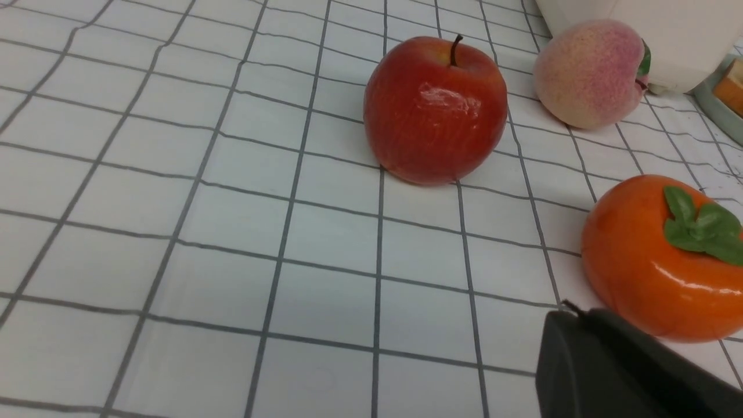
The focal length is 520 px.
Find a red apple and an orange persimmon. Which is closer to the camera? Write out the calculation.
Red apple: at (435, 111), depth ≈ 25.3 cm
Orange persimmon: at (656, 262), depth ≈ 22.9 cm
Depths: 22.9 < 25.3
Answer: orange persimmon
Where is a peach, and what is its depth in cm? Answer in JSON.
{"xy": [589, 72], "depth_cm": 34.7}
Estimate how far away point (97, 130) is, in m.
0.262
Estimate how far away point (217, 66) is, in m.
0.328
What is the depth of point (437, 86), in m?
0.250
